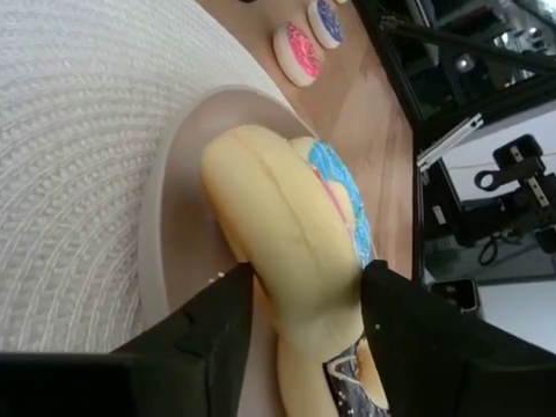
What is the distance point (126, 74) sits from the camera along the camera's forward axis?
15.1 centimetres

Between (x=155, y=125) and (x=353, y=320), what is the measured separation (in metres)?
0.110

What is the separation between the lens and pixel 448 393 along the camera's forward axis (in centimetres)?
6.5

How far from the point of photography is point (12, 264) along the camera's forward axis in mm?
93

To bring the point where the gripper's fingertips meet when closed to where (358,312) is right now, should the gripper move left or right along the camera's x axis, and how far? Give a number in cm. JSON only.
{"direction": "right", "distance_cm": 1.8}

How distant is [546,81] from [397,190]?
1.262 feet

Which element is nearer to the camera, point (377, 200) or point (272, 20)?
point (272, 20)

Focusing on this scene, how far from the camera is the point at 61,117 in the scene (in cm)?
11.9

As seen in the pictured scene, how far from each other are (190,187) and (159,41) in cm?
7.6

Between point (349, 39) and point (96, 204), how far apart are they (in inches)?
19.60

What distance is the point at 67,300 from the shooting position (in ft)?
0.337

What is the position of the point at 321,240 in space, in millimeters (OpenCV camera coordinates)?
(12, 9, 104)

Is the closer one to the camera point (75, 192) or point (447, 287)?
point (75, 192)

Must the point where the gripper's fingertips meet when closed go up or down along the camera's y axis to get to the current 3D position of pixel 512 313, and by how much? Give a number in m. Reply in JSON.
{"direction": "down", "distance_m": 0.749}

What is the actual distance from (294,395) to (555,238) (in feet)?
2.071

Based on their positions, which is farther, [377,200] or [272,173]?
[377,200]

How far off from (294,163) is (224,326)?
0.058 m

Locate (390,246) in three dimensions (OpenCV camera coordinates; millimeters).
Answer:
(117, 39, 396)

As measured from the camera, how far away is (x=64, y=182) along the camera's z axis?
0.113 metres

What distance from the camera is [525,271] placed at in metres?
1.703

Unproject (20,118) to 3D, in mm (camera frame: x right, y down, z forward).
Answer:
(-76, -27, 107)

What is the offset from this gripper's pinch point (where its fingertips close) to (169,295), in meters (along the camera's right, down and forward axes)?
(-0.044, 0.011, 0.022)

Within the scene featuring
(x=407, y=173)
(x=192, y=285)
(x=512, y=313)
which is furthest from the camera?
(x=512, y=313)

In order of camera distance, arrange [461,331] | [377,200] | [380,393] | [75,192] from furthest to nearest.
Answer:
[377,200] → [380,393] → [75,192] → [461,331]

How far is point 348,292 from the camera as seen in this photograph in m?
0.105

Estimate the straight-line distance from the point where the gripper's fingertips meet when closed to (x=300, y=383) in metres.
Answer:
0.064

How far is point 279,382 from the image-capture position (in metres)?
0.159
